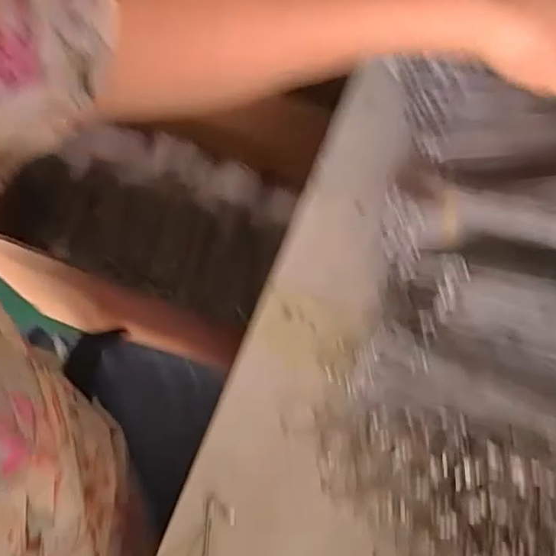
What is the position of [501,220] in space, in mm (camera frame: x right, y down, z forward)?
(136, -31, 368)

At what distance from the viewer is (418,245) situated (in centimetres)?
37.7

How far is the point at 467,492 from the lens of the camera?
32.6 cm

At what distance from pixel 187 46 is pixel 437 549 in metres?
0.31

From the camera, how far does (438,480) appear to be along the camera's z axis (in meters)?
0.33

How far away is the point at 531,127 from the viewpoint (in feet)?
1.31

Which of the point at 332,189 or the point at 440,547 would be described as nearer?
the point at 440,547

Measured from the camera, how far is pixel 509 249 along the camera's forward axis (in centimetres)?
36.6

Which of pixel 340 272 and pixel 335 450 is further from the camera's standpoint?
pixel 340 272

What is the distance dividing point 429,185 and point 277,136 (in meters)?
0.48

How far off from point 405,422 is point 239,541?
0.425ft

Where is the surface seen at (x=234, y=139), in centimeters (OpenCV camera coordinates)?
(-6.1, -18.4, 85.5)

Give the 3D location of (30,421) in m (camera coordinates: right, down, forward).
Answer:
(-0.104, 0.060, 0.230)

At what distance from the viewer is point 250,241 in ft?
3.06

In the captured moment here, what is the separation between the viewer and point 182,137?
889 mm

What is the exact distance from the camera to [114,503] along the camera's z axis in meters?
0.34

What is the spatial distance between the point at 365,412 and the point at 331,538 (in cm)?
8.3

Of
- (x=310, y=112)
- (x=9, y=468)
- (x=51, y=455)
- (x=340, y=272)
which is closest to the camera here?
(x=9, y=468)

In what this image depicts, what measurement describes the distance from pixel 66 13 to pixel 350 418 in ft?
0.87

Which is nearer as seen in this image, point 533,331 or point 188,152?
point 533,331

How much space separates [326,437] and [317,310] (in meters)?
0.09

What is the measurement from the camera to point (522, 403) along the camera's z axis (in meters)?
0.33

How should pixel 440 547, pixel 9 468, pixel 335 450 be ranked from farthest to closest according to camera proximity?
pixel 335 450
pixel 440 547
pixel 9 468
